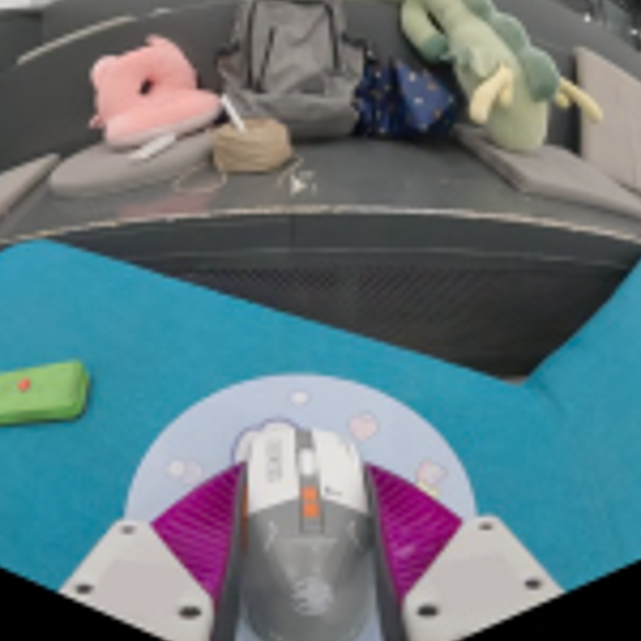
[request] distance from camera to the spot at <510, 53>? A rough figure will do.
[reply] about 57 centimeters
[request] Is the spot at <61, 408> or is the spot at <544, 232> the farther one from the camera?
[reply] the spot at <544, 232>
[request] what is distance of the spot at <301, 634> to the camera
A rough figure will do.
[reply] about 9 centimeters
[request] What's the distance from my viewpoint to the spot at <361, 344>? A rough figure will do.
[reply] about 30 centimeters
[request] how far away is the spot at <143, 322> from the camera in this shot
A rough figure will do.
[reply] about 31 centimeters
[request] how far away is the spot at <544, 455> from the camera in this shot
A rough figure will do.
[reply] about 21 centimeters
